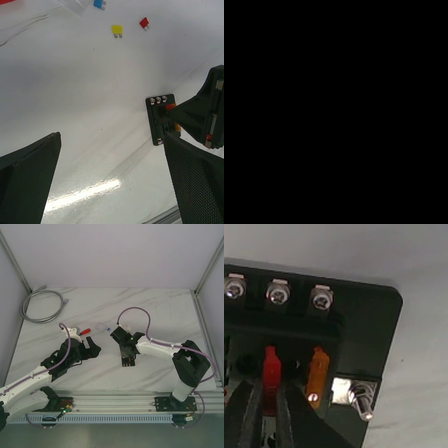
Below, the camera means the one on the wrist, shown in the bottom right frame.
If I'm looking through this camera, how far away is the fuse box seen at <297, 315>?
~16.2 centimeters
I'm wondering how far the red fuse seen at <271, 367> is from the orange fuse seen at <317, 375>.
~2.1 centimeters
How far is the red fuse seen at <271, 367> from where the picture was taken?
~14.4 centimeters
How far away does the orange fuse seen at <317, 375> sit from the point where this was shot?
~16.0 centimeters
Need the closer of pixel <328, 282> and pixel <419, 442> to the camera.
Pixel <328, 282>
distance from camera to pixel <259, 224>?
~15.1 centimeters
